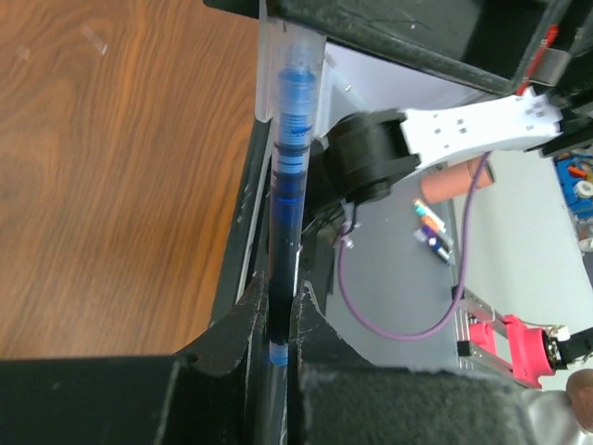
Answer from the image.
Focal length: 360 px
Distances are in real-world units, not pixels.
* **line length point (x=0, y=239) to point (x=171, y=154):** 15 cm
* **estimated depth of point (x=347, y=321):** 46 cm
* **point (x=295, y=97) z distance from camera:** 9 cm
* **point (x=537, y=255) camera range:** 213 cm
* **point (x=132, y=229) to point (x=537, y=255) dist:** 241 cm
